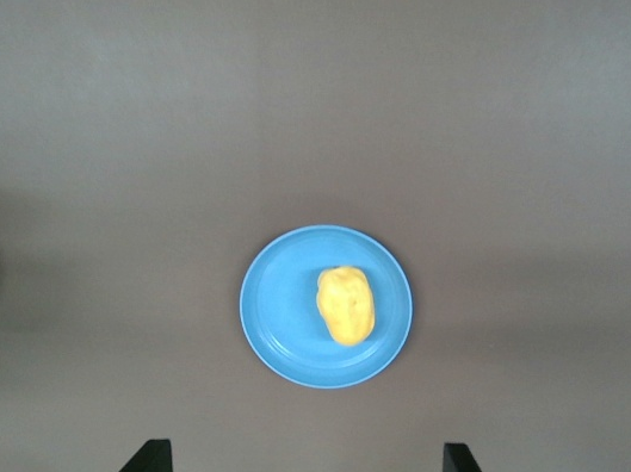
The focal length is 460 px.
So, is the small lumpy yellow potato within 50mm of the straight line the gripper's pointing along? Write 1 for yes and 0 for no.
1

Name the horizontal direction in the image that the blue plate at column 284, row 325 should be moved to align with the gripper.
right

